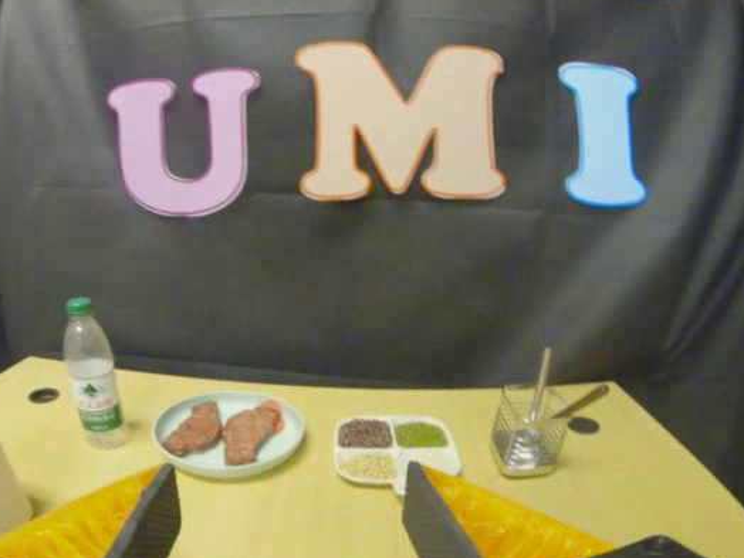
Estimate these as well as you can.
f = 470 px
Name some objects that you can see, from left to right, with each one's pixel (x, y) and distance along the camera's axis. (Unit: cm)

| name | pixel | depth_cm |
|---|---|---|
| clear plastic bottle | [88, 359] | 52.0 |
| colorful foam letter | [139, 105] | 82.1 |
| cooked meat steak | [202, 429] | 59.5 |
| cooked meat steak | [246, 432] | 58.5 |
| white round plate | [276, 450] | 55.9 |
| colorful foam letter | [449, 108] | 75.3 |
| clear glass cup | [521, 447] | 50.3 |
| colorful foam letter | [604, 176] | 73.7 |

